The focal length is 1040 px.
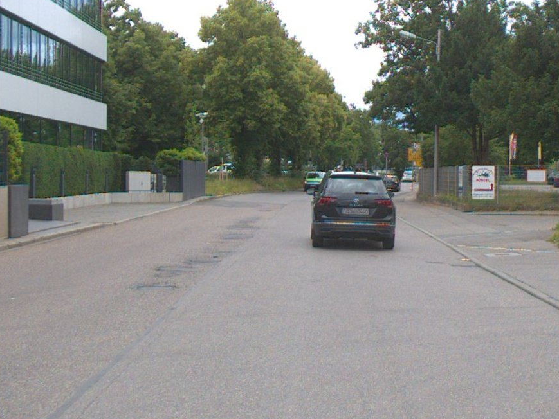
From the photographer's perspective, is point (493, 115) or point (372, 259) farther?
point (493, 115)

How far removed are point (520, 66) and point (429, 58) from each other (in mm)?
10331

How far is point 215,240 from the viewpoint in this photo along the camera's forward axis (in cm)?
2405

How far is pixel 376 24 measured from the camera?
61212mm

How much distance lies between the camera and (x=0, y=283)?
1451 centimetres

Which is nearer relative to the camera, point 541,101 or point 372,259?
point 372,259

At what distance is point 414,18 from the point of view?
62487mm

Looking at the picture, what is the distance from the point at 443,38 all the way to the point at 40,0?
1995cm

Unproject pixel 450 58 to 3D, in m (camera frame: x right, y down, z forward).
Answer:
(8.34, -7.05, 50.07)

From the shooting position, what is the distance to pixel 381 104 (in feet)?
208

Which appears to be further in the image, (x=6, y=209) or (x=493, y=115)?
(x=493, y=115)

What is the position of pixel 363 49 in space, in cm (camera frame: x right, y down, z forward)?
(507, -930, 6265)

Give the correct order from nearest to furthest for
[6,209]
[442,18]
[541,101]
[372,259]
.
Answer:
[372,259] → [6,209] → [541,101] → [442,18]

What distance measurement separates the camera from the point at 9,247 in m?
20.6

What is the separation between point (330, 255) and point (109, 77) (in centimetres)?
5055

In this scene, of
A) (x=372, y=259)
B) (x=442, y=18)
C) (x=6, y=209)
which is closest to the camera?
(x=372, y=259)

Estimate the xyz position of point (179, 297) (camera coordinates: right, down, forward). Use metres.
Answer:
(-1.24, 1.04, 13.06)

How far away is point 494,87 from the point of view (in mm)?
42699

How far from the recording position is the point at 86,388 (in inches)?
304

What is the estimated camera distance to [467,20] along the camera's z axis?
50983 mm

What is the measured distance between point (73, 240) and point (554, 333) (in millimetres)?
15107

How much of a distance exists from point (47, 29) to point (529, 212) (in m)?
21.6

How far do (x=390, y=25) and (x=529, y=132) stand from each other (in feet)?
80.0
